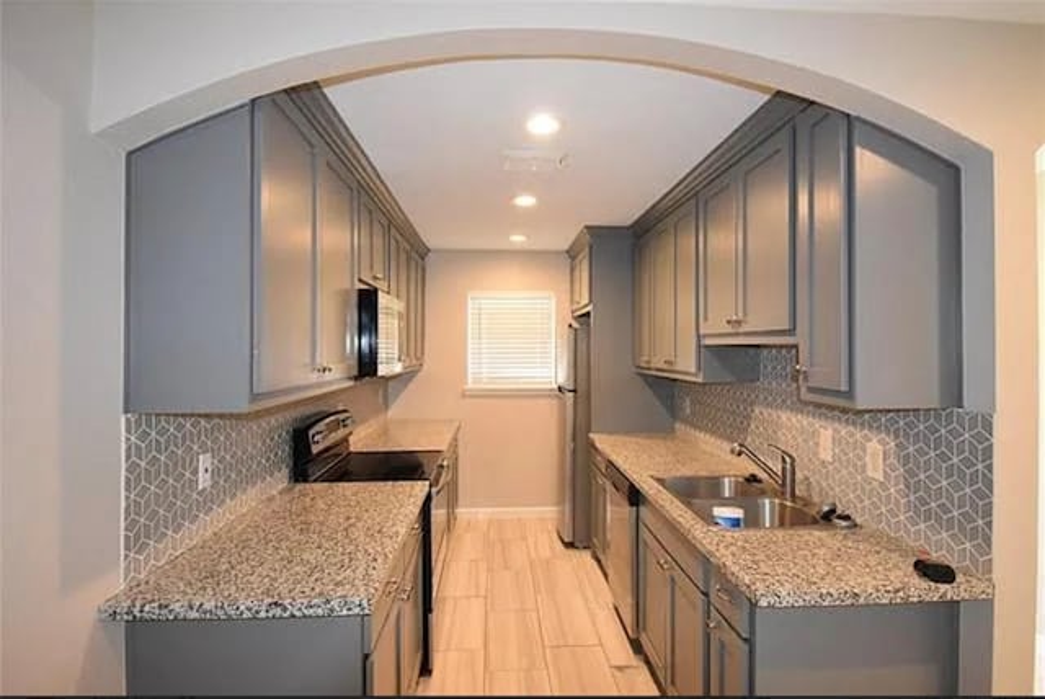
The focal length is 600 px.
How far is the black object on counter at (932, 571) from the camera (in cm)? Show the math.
Edge pixels: (912, 565), (956, 577)
Actual span ~ 12.8 cm
Span in the image = sqrt((956 - 912)**2 + (577 - 565)**2) = 46 px
Distance from the camera = focal length * actual span / span in the image = 600 * 12.8 / 46 = 167.0 cm
